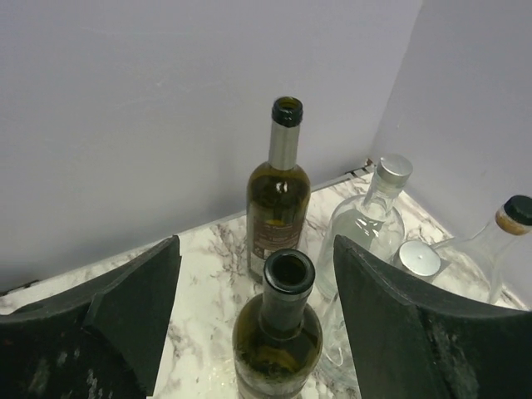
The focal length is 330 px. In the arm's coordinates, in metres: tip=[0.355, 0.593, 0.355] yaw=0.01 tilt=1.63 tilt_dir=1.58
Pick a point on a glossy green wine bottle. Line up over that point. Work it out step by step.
Glossy green wine bottle: at (278, 340)
Where the gripper would land: (248, 346)
Error right in the picture ~ 0.020 m
Error up in the picture ~ -0.001 m
Picture right, in the arm's axes = (cos(yaw), sin(yaw)) = (cos(0.01), sin(0.01)) = (1.000, 0.010)
Picture up, in the arm's axes = (-sin(yaw), cos(yaw)) = (-0.010, 1.000)
Move = error right * picture right + error up * picture up = 0.020 * (1.000, 0.010) + (-0.001) * (-0.010, 1.000) = (0.020, -0.001) m
Goal = tip + move = (0.355, 0.593) + (0.020, -0.001) = (0.375, 0.592) m
Distance to move = sqrt(0.020**2 + (-0.001)**2) = 0.02002 m
Already lined up (within 0.02 m)? 0.02002 >= 0.02, so no
